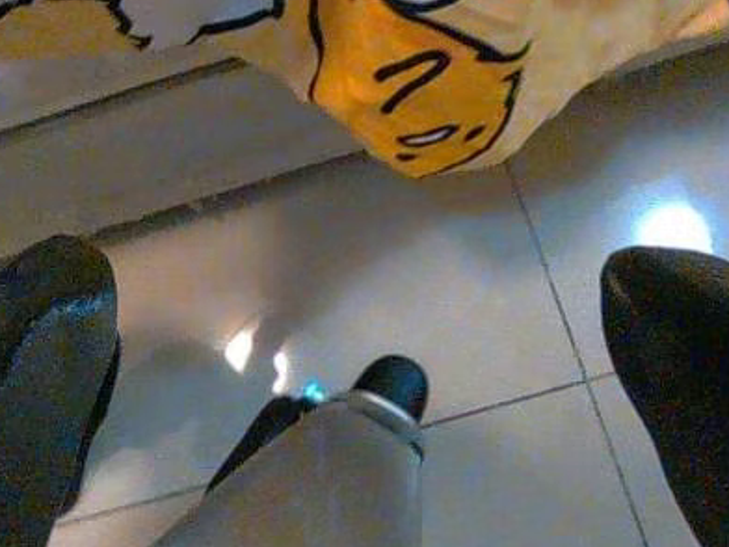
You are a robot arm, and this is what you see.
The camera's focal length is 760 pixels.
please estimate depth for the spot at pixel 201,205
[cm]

About 69.4 cm.

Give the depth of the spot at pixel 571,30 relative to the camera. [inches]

About 15.4 in.

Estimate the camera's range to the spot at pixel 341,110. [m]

About 0.387 m.

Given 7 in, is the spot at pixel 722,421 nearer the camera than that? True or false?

True.

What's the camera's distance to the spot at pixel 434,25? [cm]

About 30.6 cm.

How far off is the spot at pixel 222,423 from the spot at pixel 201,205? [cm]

About 19.7 cm.

